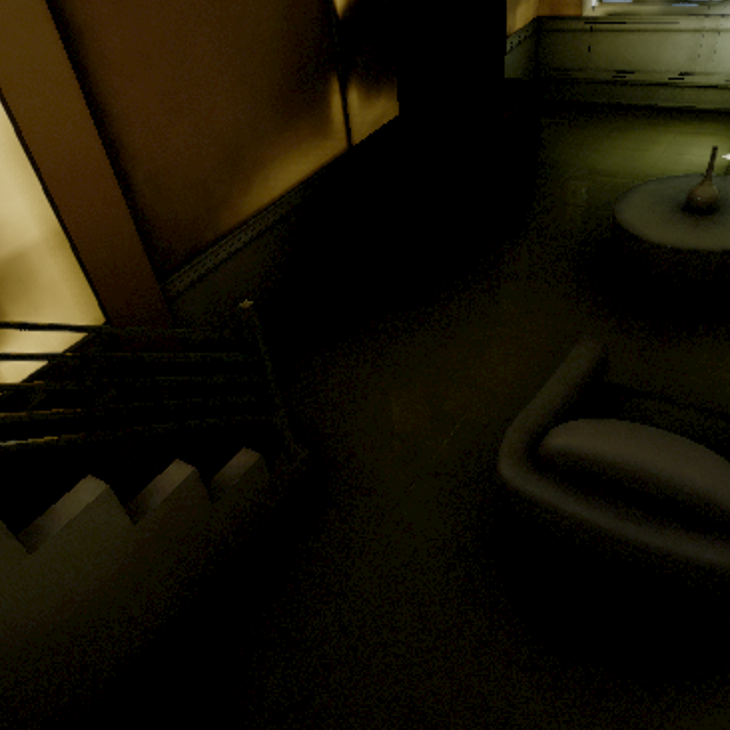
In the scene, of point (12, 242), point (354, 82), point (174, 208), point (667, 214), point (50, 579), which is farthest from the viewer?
point (354, 82)

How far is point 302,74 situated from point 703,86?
12.1 feet

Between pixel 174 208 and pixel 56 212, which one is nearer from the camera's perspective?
pixel 56 212

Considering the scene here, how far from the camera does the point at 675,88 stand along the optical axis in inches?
222

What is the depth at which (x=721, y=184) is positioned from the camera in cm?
386

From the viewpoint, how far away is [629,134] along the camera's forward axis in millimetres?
5472

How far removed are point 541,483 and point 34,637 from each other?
1.55m

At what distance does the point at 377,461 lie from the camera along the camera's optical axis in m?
2.98

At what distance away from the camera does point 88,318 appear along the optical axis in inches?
112

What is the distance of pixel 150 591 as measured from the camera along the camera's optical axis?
215 cm

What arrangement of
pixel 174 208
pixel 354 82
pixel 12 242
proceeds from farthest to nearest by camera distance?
pixel 354 82
pixel 174 208
pixel 12 242

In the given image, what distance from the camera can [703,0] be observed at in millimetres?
5233

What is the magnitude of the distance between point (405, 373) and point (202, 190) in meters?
1.39

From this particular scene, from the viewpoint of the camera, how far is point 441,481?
283 cm

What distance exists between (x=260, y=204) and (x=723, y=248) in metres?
2.41

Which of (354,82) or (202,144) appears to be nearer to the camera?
(202,144)

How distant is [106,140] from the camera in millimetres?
2720

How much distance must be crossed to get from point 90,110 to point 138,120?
0.23 m

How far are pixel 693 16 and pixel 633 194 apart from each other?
93.3 inches

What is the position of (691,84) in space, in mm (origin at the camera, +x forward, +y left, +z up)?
(5550, -2645, 2248)

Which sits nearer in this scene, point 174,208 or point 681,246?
point 174,208

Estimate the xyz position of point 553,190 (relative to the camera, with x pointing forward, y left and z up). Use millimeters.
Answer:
(4885, -1372, 1252)

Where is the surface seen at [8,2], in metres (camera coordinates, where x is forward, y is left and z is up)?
(2.24, 1.22, 1.22)
